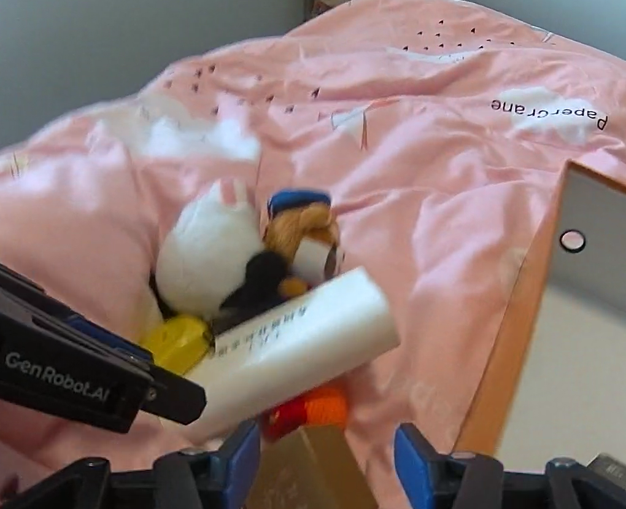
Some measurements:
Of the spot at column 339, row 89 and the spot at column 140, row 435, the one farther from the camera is the spot at column 339, row 89.
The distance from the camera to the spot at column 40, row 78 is 116.3cm.
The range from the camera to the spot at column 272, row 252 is 31.4cm.
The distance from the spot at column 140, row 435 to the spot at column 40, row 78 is 135.9cm.
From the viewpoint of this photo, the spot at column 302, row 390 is 26.5cm away.
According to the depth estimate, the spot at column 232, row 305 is 31.1cm from the camera.
